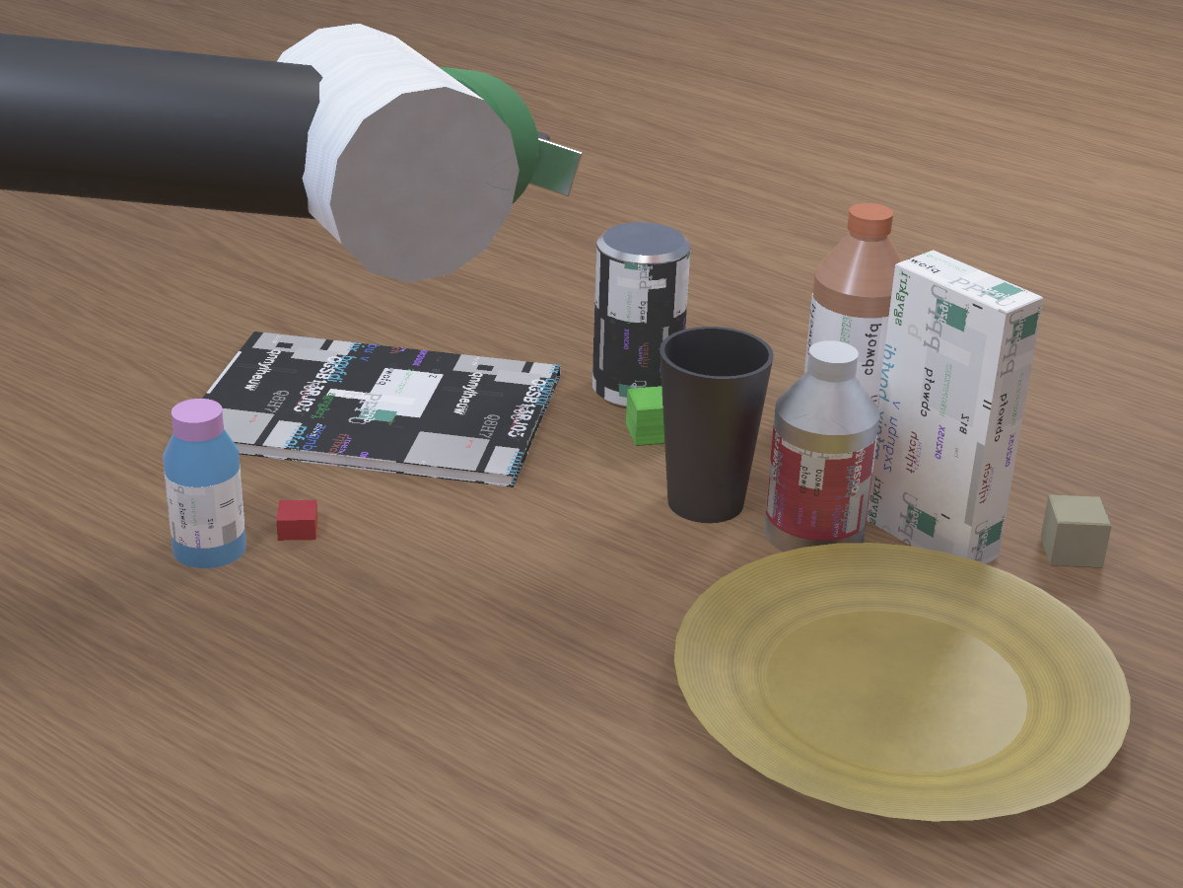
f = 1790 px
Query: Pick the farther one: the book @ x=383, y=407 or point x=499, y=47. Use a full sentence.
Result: From the camera's viewpoint, the farther of the book @ x=383, y=407 and point x=499, y=47 is point x=499, y=47.
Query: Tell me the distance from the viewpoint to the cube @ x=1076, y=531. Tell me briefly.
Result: The cube @ x=1076, y=531 sits 1.120 m from the camera.
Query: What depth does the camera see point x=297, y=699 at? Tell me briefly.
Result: The depth at point x=297, y=699 is 0.997 m.
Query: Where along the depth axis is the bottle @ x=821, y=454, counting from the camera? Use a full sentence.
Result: The range from the camera to the bottle @ x=821, y=454 is 1.093 m.
